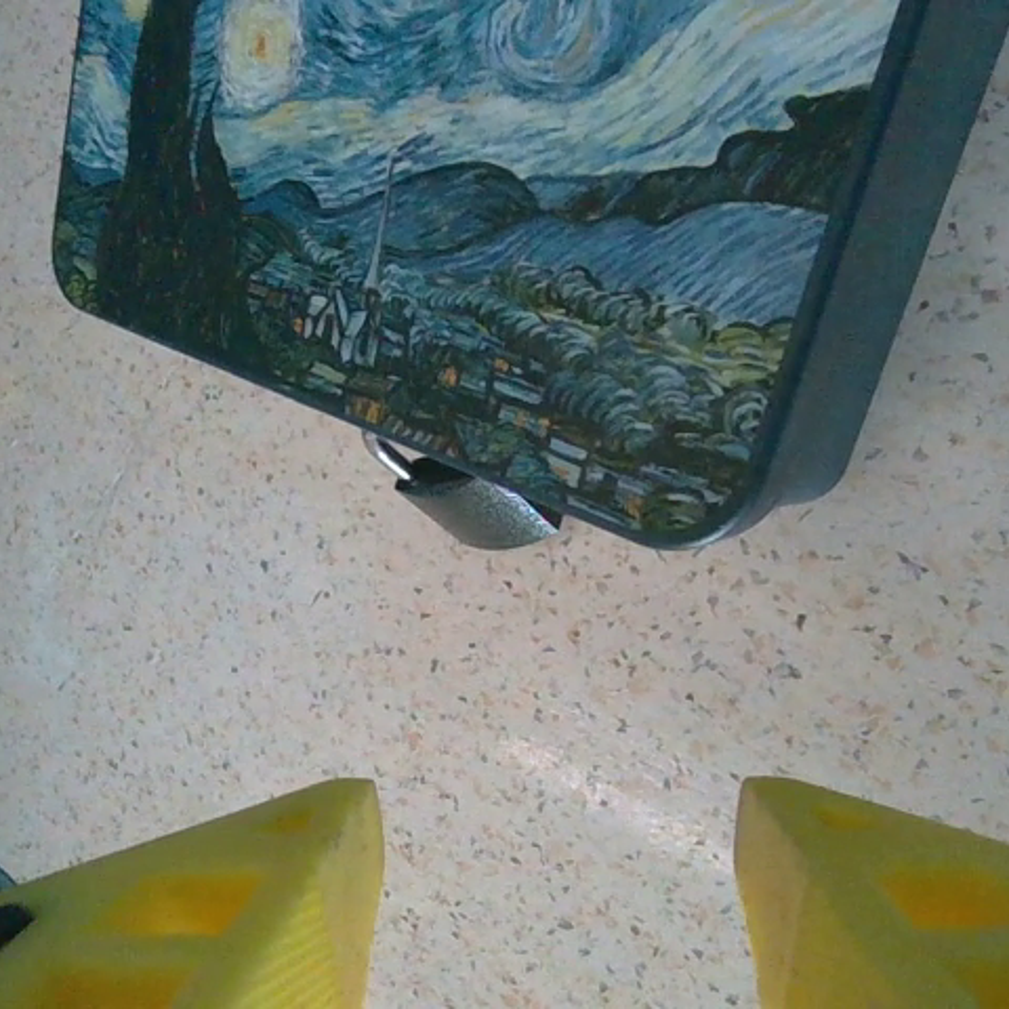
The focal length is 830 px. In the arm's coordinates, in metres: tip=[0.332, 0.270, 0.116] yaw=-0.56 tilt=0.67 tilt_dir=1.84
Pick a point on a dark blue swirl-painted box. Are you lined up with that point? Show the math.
Dark blue swirl-painted box: at (591, 251)
Where the gripper would land if lowered straight down: (788, 656)
Gap right in the picture ~ -0.008 m
Gap up in the picture ~ 0.072 m
Picture right, in the arm's axes = (cos(yaw), sin(yaw)) = (cos(-0.56), sin(-0.56)) = (0.847, -0.531)
Picture up, in the arm's axes = (-sin(yaw), cos(yaw)) = (0.531, 0.847)
Move = gap right * picture right + gap up * picture up = -0.008 * (0.847, -0.531) + 0.072 * (0.531, 0.847) = (0.031, 0.065) m
Goal = tip + move = (0.332, 0.270) + (0.031, 0.065) = (0.363, 0.335) m
Length of the move = sqrt(0.031**2 + 0.065**2) = 0.072 m
Lined up (within 0.02 m)? 0.072 >= 0.02, so no
